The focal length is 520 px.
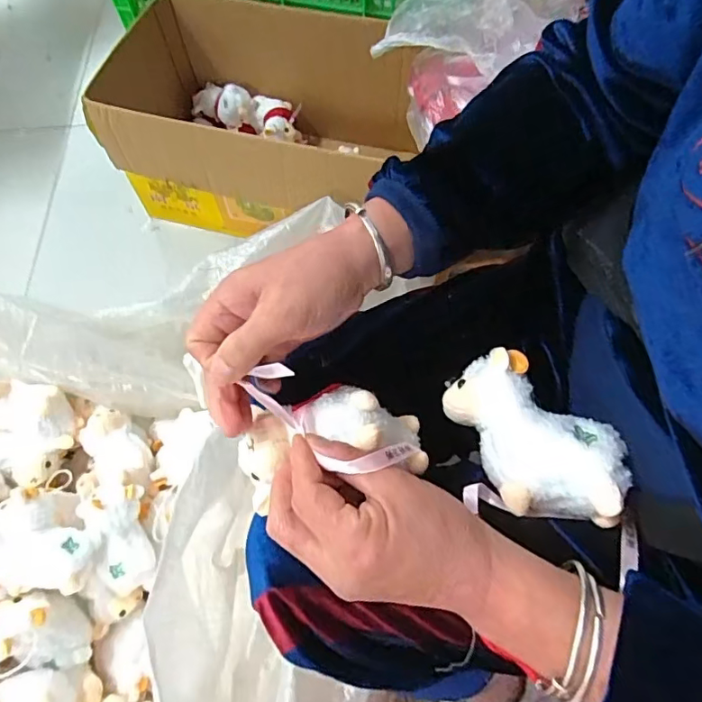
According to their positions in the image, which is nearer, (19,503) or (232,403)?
(232,403)

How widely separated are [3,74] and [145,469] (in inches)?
43.01

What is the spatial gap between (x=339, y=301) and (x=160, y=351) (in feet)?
1.467

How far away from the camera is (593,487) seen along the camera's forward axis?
1.130ft

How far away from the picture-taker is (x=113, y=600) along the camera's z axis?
66.9 cm

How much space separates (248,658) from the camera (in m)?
0.534

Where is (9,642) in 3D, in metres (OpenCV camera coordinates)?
(-0.368, 0.308, 0.590)

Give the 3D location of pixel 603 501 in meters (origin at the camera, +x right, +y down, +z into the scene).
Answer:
(0.154, 0.090, 0.342)

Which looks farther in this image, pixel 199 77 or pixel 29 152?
pixel 29 152

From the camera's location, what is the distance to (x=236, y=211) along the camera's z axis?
0.887 metres

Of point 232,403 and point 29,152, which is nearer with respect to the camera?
point 232,403

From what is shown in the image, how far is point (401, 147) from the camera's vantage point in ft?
3.382

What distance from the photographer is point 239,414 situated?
33.3 cm

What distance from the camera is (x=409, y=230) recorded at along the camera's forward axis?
0.327 meters

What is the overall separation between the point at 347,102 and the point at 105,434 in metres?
0.711

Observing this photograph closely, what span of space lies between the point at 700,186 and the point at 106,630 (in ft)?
2.514

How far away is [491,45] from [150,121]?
47.9 centimetres

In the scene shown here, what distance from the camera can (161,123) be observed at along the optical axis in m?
0.708

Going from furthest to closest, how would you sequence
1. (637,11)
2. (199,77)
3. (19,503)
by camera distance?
(199,77)
(19,503)
(637,11)

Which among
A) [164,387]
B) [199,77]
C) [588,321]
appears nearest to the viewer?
[588,321]

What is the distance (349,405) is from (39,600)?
0.488 meters

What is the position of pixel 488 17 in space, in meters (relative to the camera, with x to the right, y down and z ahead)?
(0.154, -0.377, 0.549)

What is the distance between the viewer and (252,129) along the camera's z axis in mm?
963
